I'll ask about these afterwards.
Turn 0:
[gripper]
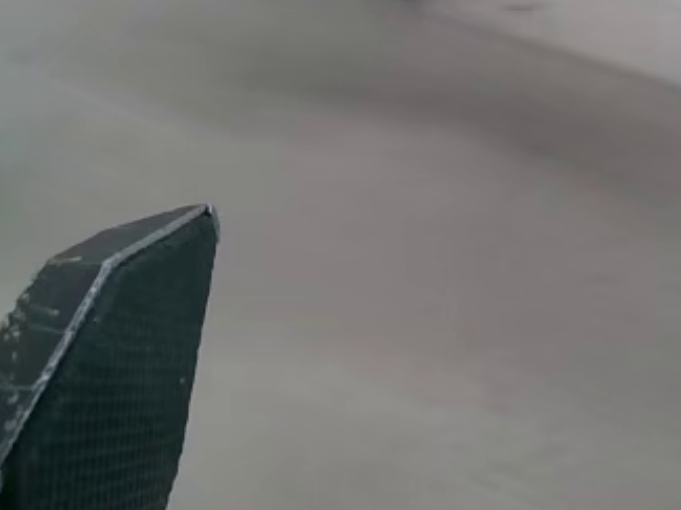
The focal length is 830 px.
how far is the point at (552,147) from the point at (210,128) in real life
approximately 4.9 inches

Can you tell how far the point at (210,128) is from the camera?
approximately 11.6 inches

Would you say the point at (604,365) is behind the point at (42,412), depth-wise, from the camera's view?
yes

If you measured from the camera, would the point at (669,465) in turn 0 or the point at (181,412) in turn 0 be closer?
the point at (181,412) in turn 0

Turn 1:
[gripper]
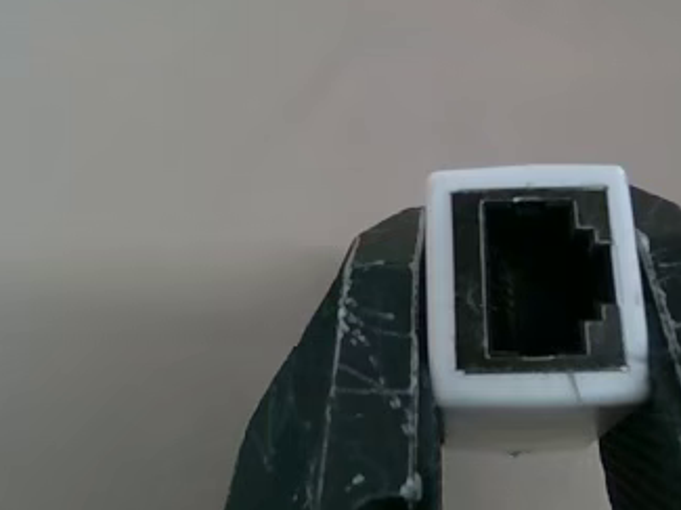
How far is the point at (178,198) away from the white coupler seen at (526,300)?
approximately 2.5 inches

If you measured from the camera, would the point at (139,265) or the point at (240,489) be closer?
the point at (240,489)

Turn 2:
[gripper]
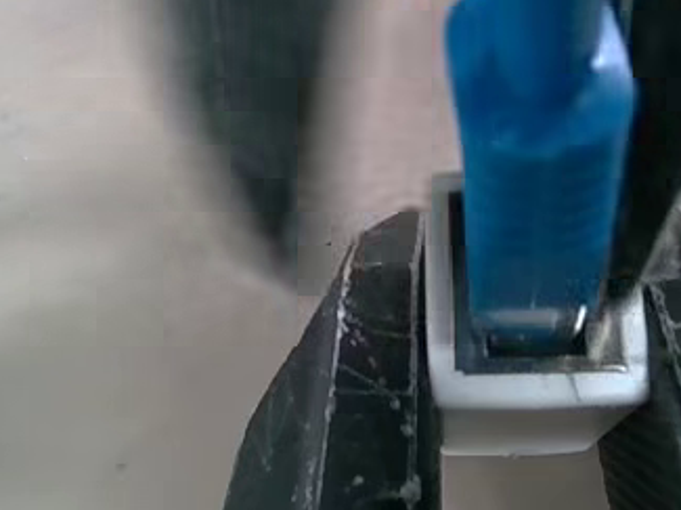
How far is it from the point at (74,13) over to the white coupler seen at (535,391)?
approximately 3.6 inches

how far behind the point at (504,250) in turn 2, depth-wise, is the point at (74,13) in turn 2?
approximately 2.5 inches

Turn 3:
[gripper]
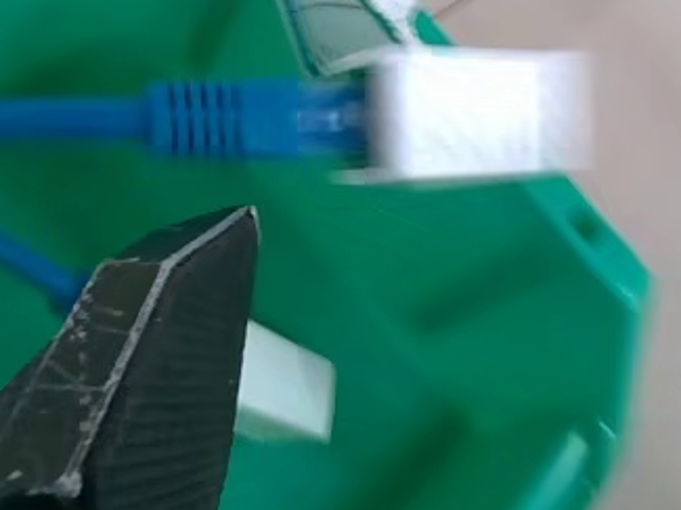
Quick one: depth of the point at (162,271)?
approximately 3.0 inches

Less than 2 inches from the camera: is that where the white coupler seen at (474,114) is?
no

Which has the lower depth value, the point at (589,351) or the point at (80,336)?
the point at (80,336)

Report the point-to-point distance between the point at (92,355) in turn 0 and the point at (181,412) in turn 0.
approximately 0.9 inches

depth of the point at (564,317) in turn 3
approximately 7.0 inches

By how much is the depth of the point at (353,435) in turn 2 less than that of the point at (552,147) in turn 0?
9.3 inches

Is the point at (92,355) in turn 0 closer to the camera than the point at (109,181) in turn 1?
yes

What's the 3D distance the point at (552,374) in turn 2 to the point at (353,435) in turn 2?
approximately 0.7 inches

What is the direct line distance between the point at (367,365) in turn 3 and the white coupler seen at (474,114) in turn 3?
approximately 4.0 inches

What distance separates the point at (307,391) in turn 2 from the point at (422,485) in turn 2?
approximately 0.5 inches

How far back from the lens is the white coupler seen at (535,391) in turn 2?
approximately 2.7 inches

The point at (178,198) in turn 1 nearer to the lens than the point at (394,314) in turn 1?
no

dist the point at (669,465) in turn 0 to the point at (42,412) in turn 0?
approximately 7.4 inches

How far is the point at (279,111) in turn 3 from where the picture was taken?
approximately 4.6 inches

